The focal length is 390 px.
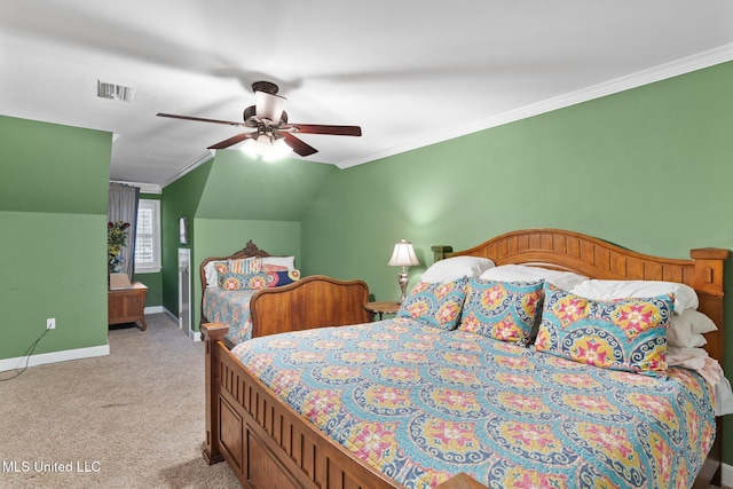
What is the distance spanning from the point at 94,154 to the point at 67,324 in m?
1.87

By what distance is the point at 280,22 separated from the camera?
1.83m

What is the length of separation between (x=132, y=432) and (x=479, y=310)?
8.10ft

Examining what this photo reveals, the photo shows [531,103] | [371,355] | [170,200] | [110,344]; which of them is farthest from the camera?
[170,200]

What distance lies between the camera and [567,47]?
2.10 meters

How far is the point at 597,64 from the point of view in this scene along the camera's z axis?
2305 millimetres

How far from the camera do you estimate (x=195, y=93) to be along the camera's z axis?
2672 mm

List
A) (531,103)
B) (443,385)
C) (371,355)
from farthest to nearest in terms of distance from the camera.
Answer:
(531,103) → (371,355) → (443,385)

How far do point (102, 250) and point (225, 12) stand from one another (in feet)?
12.2

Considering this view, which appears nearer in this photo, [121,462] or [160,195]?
[121,462]

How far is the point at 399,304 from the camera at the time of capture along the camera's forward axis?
381 centimetres

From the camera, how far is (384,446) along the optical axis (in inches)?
48.3

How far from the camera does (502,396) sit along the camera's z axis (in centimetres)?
155

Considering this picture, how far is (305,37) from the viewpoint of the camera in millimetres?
1965

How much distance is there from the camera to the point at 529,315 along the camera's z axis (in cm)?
233

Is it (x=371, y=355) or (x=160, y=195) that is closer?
(x=371, y=355)

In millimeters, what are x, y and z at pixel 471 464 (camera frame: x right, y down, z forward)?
(293, 614, 1101)

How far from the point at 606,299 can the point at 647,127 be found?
113cm

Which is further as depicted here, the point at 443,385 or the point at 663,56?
the point at 663,56

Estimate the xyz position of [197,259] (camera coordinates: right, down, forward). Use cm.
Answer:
(-223, 20, 520)

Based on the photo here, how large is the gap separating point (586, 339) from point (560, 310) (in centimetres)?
21

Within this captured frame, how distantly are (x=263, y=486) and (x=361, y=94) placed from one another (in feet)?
7.79

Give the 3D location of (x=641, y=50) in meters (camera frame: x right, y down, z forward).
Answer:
(1.50, -1.05, 2.14)
